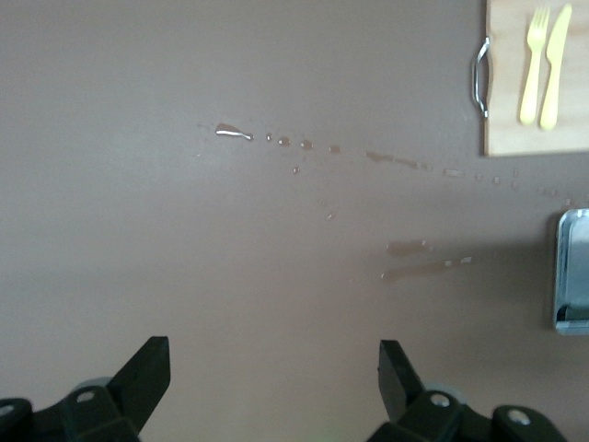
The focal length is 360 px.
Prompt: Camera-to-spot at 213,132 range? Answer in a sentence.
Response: The spot at 213,132 has a depth from the camera of 58.4 cm.

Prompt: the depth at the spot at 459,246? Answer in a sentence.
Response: Measured from the camera, the spot at 459,246 is 59.4 cm away.

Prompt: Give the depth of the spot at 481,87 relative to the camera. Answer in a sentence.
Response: The camera is separated from the spot at 481,87 by 54.7 cm.

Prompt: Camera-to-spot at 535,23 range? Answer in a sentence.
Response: From where the picture was taken, the spot at 535,23 is about 51.9 cm away.

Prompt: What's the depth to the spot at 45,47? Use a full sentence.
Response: The camera's distance to the spot at 45,47 comes out to 57.4 cm.

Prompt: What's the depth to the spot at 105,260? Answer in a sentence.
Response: The spot at 105,260 appears at a camera distance of 62.9 cm.

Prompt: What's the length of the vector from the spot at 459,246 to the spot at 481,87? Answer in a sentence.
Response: The actual distance between the spot at 459,246 and the spot at 481,87 is close to 25.4 cm.

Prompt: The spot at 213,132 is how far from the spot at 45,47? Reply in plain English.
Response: Straight-line distance, the spot at 45,47 to the spot at 213,132: 30.2 cm.

